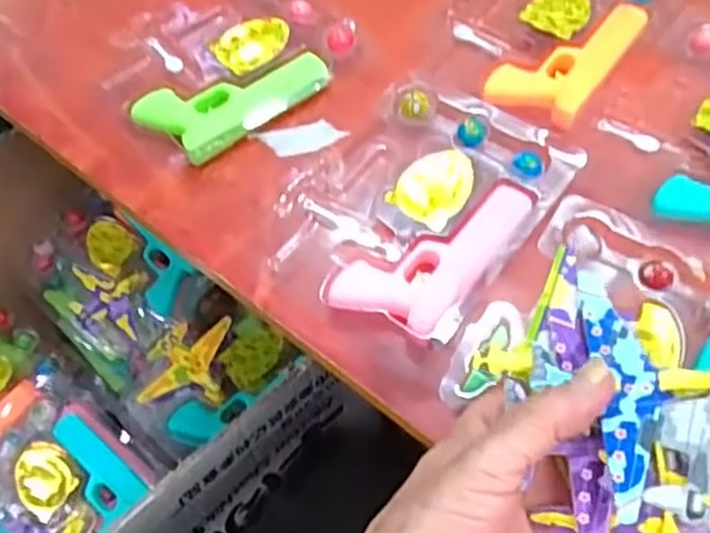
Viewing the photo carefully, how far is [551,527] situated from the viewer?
0.941 ft

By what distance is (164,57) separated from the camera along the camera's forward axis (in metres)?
0.504

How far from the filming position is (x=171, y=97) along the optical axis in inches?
18.71

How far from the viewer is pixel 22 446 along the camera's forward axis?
23.36 inches

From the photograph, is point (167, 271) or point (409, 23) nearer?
point (409, 23)

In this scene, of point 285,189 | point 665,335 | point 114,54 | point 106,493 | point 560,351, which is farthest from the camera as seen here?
point 106,493

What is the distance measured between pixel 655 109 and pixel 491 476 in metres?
0.304

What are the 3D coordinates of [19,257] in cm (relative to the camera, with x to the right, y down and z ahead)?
(-32.5, -0.9, 71.5)

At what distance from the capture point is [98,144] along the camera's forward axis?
48.0 cm

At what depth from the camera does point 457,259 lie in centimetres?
40.3

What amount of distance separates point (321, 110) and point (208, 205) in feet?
0.326

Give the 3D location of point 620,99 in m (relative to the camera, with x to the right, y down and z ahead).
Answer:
(0.168, -0.106, 0.468)

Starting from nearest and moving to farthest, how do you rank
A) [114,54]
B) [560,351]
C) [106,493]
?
[560,351] < [114,54] < [106,493]

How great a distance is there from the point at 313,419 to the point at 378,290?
244mm

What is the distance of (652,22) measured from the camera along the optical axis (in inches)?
19.44

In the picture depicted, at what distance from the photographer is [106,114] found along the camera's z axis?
0.483 metres

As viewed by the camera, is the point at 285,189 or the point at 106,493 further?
the point at 106,493

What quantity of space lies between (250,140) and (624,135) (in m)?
0.235

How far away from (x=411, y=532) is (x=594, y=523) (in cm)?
7.2

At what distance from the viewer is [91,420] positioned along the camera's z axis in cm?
61.2

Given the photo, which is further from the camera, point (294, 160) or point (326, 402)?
point (326, 402)

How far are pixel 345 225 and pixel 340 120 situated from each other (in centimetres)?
8.5

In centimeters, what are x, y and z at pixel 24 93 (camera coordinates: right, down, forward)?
(-22.7, -11.8, 50.6)
